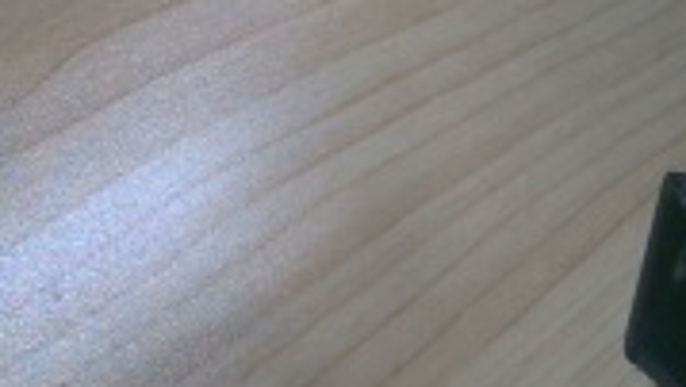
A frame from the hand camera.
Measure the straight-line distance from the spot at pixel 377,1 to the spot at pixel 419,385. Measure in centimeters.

7.7

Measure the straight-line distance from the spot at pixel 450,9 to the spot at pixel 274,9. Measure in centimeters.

4.0

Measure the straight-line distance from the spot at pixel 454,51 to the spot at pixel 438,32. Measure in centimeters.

0.5

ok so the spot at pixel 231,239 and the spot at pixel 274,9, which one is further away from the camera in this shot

spot at pixel 274,9

